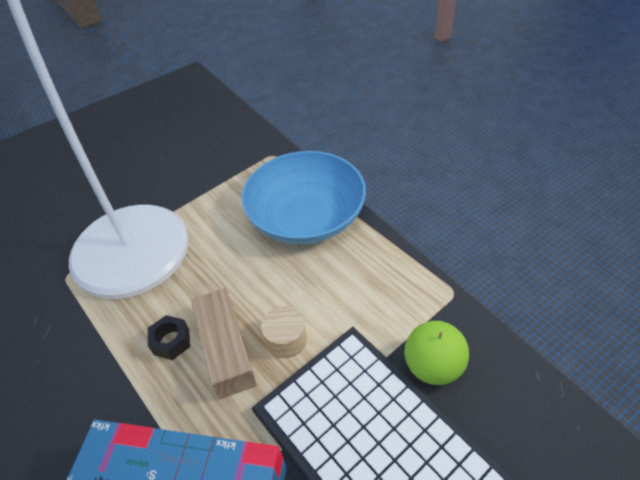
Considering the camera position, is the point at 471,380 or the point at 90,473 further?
the point at 471,380

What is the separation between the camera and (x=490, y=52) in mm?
2103

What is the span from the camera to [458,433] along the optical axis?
1.425 feet

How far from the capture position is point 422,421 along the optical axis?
44.0 centimetres

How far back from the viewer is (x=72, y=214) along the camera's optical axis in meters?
0.667

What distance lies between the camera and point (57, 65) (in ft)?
7.445

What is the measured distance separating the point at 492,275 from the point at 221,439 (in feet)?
3.630

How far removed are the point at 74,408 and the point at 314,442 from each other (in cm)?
24.3

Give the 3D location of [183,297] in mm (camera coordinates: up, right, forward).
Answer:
(-66, -156, 566)

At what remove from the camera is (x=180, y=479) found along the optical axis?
1.260 ft

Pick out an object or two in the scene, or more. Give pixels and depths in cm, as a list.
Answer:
- nut [165, 329]: 52.9 cm
- block [222, 344]: 48.2 cm

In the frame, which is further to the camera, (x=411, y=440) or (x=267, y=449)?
(x=411, y=440)

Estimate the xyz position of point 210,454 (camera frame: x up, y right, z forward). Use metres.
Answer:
(-0.171, -0.087, 0.395)

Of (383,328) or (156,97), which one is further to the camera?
(156,97)

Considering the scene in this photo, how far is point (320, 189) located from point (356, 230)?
8.3 centimetres

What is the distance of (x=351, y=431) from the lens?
0.439 meters

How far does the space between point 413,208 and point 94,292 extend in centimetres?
113.3

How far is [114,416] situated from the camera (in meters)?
0.480
